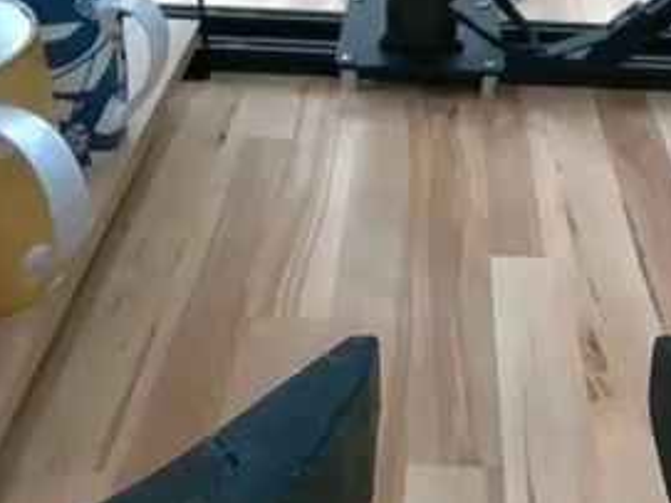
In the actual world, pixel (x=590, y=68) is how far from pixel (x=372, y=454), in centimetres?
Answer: ~56.3 cm
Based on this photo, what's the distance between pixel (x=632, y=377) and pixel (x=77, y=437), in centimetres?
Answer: Around 26.6 cm, point to point.
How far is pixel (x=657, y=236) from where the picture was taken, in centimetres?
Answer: Around 47.3 cm.
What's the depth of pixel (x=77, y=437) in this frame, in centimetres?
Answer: 38.6 cm, roughly.
